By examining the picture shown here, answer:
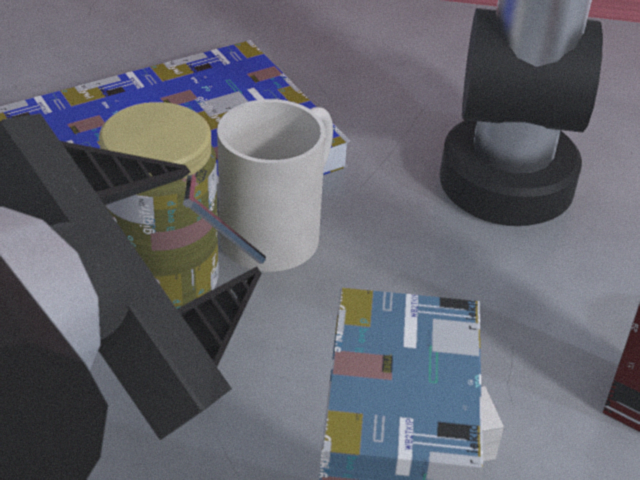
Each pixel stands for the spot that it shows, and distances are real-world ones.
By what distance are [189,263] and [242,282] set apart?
0.126 m

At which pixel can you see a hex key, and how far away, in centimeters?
(217, 222), 58.3 centimeters

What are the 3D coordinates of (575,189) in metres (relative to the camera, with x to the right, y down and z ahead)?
(0.186, -0.037, 0.801)

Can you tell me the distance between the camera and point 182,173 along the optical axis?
580 millimetres

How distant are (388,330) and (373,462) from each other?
6.7cm

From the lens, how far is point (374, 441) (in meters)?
0.429

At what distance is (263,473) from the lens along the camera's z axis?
2.031ft

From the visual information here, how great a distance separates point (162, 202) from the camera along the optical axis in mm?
641

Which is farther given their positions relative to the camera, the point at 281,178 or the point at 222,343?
the point at 281,178

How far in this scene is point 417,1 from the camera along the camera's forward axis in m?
1.027

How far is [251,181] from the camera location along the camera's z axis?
2.277ft

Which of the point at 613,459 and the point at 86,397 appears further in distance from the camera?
the point at 613,459

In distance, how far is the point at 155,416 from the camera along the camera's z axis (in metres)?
0.465

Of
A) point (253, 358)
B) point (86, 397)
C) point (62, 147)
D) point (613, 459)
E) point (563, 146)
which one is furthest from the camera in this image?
point (563, 146)

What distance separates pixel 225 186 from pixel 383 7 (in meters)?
0.372

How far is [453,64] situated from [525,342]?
0.327 m

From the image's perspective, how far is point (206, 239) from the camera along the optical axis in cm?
68.2

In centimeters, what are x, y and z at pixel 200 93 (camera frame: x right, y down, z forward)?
(-9.3, -11.4, 85.4)
